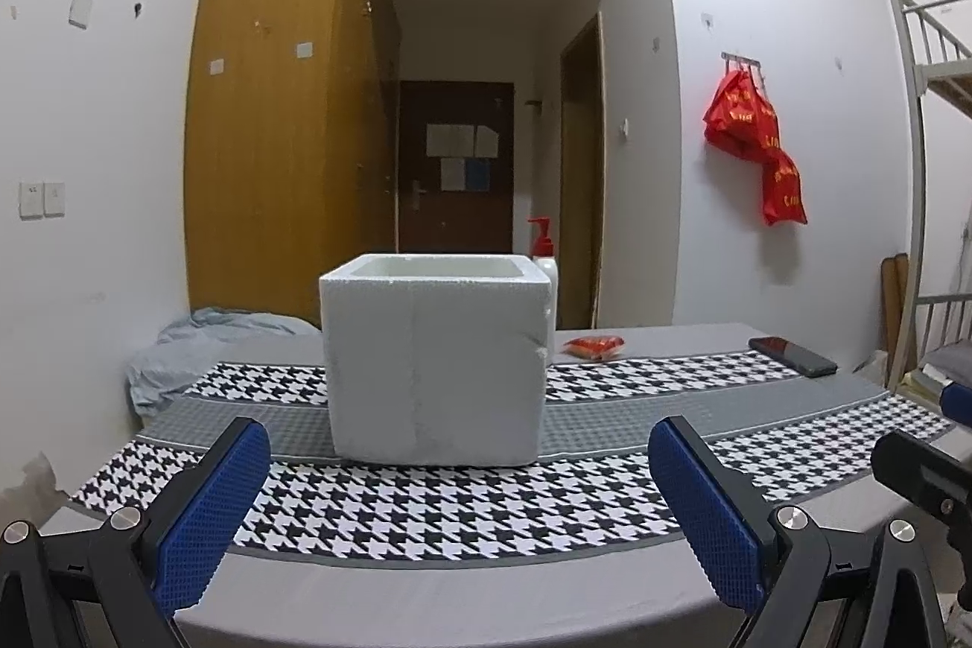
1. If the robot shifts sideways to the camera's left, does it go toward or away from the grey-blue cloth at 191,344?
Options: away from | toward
toward
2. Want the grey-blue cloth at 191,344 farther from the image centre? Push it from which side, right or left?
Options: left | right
right
